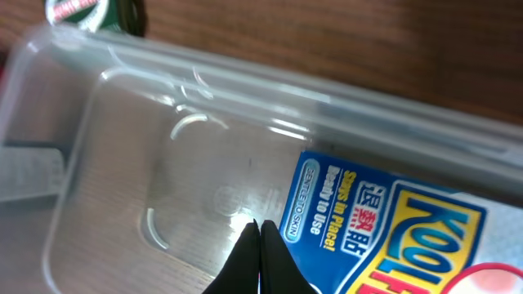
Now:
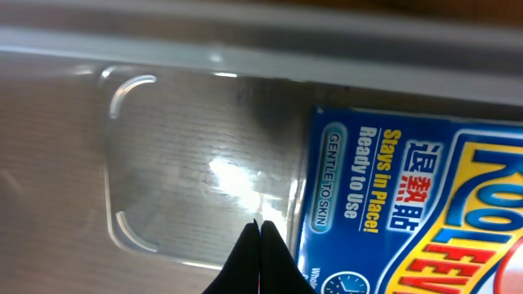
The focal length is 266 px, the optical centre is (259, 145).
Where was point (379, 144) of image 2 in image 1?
[340, 180]
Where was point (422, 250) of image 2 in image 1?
[369, 276]
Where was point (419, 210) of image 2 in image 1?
[367, 238]
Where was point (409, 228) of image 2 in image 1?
[358, 252]
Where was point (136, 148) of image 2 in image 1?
[179, 162]
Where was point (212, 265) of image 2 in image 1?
[205, 274]
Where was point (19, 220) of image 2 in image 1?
[80, 199]
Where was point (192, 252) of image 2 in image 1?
[193, 257]
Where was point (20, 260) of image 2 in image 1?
[65, 232]
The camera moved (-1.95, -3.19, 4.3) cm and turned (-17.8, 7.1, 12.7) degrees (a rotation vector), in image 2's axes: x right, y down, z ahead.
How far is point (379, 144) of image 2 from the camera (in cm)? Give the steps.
Same point in image 1: (340, 180)
Lens distortion: small
Without the rotation = (340, 180) rotated by (17.8, -7.1, -12.7) degrees = (303, 82)
Disparity in x = 303 - 379 = -76 px
Pixels from centre = 303 - 259 = 44 px
Depth = (focal length × move right - pixels from centre × move ahead) / disparity = (266 × (-1.95) - 44 × 4.3) / (-76) = (-518.7 - 189.2) / (-76) = -707.9 / (-76) = 9.3 cm
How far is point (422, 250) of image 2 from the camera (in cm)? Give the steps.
Same point in image 1: (369, 276)
Lens distortion: small
Without the rotation = (369, 276) rotated by (17.8, -7.1, -12.7) degrees = (339, 162)
Disparity in y = 162 - 250 = -88 px
Pixels from centre = 162 - 145 = 17 px
Depth = (focal length × move down - pixels from centre × move ahead) / disparity = (266 × (-3.19) - 17 × 4.3) / (-88) = (-848.54 - 73.1) / (-88) = -921.64 / (-88) = 10.5 cm
